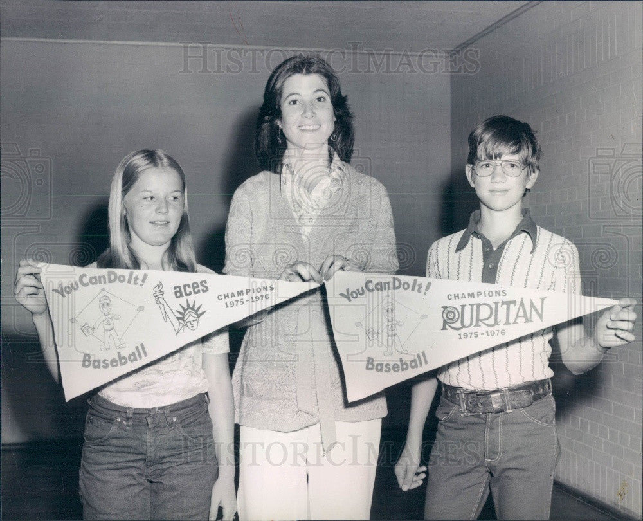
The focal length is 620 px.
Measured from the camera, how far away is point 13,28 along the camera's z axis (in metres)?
3.67

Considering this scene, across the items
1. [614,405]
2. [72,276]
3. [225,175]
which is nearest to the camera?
[72,276]

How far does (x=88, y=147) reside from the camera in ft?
13.9

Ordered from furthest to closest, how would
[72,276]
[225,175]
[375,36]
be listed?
1. [225,175]
2. [375,36]
3. [72,276]

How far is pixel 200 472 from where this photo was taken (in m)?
1.71

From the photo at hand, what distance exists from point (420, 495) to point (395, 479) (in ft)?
0.68

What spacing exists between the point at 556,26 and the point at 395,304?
2.08 metres

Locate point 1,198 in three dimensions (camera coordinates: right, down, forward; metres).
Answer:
(-2.15, -0.42, 4.14)

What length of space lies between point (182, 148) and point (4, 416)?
7.36 feet

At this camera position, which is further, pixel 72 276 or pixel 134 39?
pixel 134 39

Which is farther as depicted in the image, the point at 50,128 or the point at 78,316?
the point at 50,128

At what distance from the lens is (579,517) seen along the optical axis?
9.59ft

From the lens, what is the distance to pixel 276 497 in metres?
1.73

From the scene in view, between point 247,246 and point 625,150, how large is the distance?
6.32 feet

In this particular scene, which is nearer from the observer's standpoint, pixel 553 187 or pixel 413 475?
pixel 413 475

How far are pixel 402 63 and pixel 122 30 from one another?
1759mm

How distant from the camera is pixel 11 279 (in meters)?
4.07

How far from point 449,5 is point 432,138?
2.97 feet

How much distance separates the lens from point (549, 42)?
322cm

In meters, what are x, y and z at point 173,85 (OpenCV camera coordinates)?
(-1.02, -1.20, 4.25)

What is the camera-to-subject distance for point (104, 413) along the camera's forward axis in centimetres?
170

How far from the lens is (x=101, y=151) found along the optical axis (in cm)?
423

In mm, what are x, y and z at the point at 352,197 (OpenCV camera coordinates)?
(94, -189, 1862)
